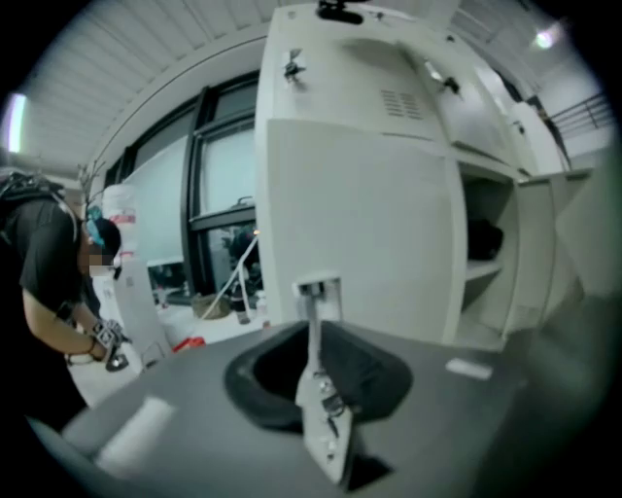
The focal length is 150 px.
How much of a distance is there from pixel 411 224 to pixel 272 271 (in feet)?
0.64

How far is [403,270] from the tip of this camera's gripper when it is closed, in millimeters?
128

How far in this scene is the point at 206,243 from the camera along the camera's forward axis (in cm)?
108.4

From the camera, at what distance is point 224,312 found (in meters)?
0.84

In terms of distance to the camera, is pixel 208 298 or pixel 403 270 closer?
pixel 403 270

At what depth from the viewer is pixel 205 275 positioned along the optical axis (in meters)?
1.07

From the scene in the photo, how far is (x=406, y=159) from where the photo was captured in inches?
6.39

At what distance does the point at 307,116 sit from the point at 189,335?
104.5cm

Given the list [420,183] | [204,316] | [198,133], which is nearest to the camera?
[420,183]

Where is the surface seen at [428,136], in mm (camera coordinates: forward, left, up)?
(158, -182, 178)

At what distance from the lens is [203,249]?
3.471ft

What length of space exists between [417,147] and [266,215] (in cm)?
24.1

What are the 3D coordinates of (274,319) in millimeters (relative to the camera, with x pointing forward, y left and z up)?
(197, 54, -101)

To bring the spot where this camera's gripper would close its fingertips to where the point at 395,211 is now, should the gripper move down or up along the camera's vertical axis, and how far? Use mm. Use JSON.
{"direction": "up", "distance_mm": 102}

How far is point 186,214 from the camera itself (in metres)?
0.91

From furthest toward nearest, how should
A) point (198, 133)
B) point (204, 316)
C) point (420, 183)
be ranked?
point (198, 133), point (204, 316), point (420, 183)

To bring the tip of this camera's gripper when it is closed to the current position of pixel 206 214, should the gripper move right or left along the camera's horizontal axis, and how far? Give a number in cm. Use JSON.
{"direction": "left", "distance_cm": 78.8}

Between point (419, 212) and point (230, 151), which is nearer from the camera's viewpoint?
point (419, 212)

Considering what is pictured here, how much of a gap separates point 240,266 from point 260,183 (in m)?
0.56

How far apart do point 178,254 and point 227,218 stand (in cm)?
66.3

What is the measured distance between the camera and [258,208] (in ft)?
0.61

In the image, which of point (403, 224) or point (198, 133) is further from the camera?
point (198, 133)

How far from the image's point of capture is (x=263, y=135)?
0.18 metres

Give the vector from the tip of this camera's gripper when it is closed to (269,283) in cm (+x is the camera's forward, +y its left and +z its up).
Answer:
(8.5, 6.6, 0.7)

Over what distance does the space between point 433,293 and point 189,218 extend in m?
1.40

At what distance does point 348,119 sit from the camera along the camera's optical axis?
0.17 meters

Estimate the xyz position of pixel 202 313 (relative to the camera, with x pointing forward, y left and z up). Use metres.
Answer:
(0.778, 0.708, -0.414)
